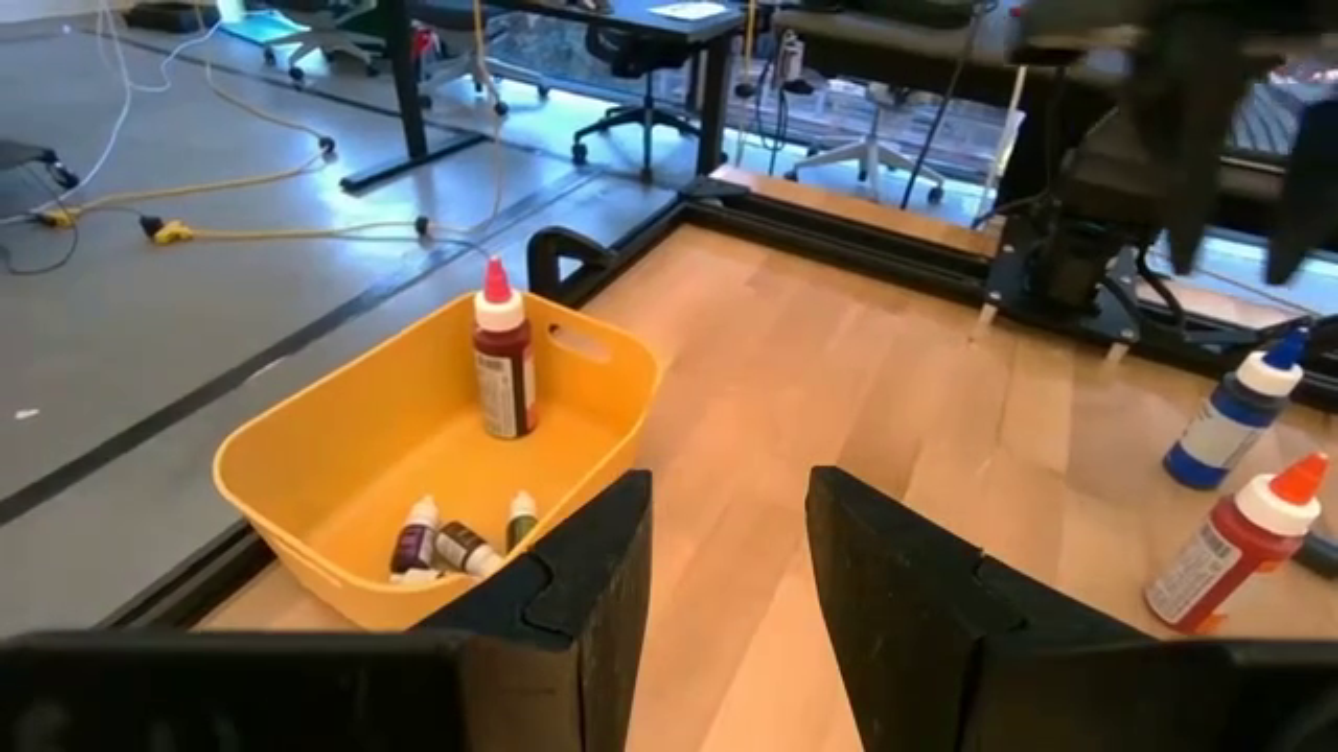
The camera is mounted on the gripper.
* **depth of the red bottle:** 40.7 centimeters
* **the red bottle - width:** 3.4 centimeters
